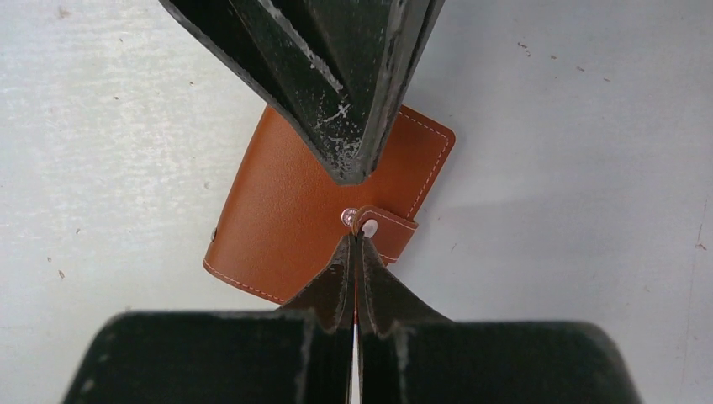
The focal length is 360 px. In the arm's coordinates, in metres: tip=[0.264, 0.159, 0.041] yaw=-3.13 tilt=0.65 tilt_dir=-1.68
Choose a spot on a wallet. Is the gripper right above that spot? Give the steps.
Wallet: at (290, 212)
Spot straight below the gripper: (349, 220)
Error right in the picture ≈ -0.027 m
Error up in the picture ≈ 0.010 m
Picture right, in the arm's axes = (cos(yaw), sin(yaw)) = (cos(-3.13), sin(-3.13)) = (-1.000, -0.012)
Picture up, in the arm's axes = (-sin(yaw), cos(yaw)) = (0.012, -1.000)
Move = error right × picture right + error up × picture up = -0.027 × (-1.000, -0.012) + 0.010 × (0.012, -1.000) = (0.027, -0.010) m
Goal = tip + move = (0.264, 0.159) + (0.027, -0.010) = (0.291, 0.149) m
Length of the move = √(0.027² + (-0.010)²) = 0.029 m
Lined up (within 0.02 m)? 0.029 ≥ 0.02, so no
